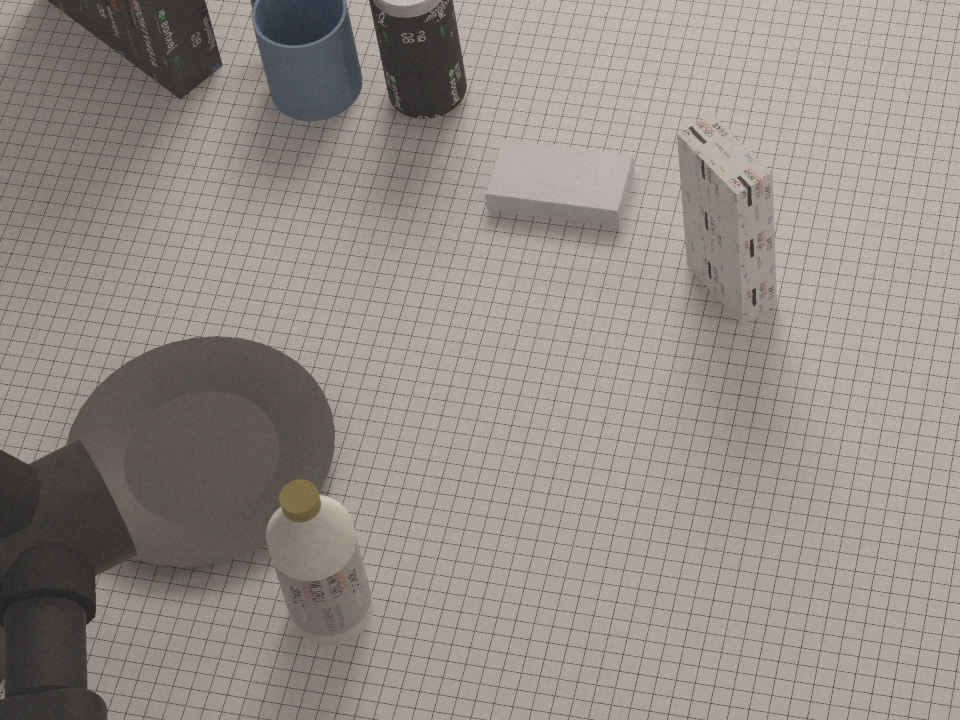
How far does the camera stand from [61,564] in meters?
2.074

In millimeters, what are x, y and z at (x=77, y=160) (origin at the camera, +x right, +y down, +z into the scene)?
(-362, -180, 2571)

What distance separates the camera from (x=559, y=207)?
2.460 meters

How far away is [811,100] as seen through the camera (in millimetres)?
2521

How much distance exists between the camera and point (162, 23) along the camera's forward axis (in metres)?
2.518

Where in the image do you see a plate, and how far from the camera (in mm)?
(205, 445), 2374 mm

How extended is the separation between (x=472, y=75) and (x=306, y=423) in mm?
400

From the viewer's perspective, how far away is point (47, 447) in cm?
239.4

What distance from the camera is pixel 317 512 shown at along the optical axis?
2.142 metres

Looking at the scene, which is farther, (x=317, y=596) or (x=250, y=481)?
(x=250, y=481)

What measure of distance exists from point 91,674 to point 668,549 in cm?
46.9

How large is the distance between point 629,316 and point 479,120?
0.849 ft

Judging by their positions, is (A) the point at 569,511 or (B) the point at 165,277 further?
(B) the point at 165,277

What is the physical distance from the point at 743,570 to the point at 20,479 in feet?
1.889

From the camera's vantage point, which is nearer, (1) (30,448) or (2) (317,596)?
(2) (317,596)

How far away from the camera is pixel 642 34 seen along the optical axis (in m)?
2.586

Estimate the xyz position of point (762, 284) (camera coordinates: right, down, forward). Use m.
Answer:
(0.234, -0.062, 2.363)

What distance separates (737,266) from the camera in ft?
7.638
